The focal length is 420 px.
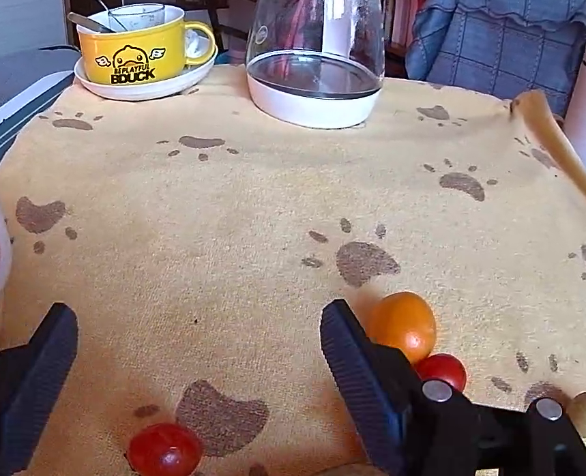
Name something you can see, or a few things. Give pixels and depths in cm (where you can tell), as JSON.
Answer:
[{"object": "glass kettle", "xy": [314, 48]}, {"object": "glossy red tomato", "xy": [166, 452], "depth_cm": 14.5}, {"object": "fuzzy yellow paw-print cloth", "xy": [237, 226], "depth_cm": 28.7}, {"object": "smooth orange", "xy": [404, 324], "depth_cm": 20.3}]

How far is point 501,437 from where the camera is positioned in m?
0.074

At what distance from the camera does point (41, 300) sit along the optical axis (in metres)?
0.214

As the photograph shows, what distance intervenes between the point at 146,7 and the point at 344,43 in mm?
269

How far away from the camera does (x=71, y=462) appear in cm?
14.9

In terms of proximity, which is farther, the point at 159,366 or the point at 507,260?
the point at 507,260

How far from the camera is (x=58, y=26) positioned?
2.744m

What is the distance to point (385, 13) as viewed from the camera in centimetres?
152.3

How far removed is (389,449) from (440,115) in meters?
0.476

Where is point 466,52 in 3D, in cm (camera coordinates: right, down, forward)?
(53.7, -51.7, 107.9)

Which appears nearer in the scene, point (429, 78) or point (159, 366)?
point (159, 366)

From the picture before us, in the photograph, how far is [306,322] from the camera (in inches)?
9.24

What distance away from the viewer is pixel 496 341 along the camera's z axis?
23.5 centimetres

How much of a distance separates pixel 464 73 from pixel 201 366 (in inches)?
47.01

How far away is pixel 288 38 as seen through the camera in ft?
1.247

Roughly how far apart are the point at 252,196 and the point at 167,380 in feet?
0.518

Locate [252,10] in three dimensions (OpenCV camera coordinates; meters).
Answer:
(-0.216, -1.496, 2.486)

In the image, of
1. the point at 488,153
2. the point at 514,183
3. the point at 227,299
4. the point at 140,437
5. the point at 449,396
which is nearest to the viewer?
the point at 449,396
